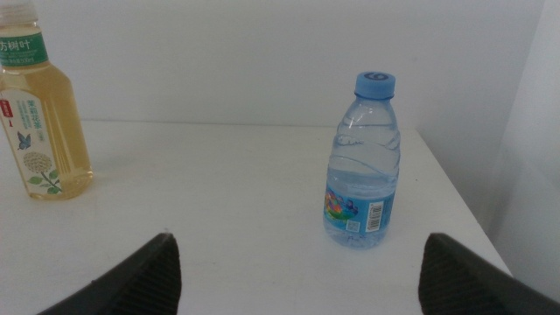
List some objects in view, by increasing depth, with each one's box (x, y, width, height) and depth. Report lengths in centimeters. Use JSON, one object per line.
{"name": "clear plastic water bottle", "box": [324, 72, 76, 176], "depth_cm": 34.0}
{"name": "yellow tea bottle", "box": [0, 0, 93, 200], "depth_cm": 39.7}

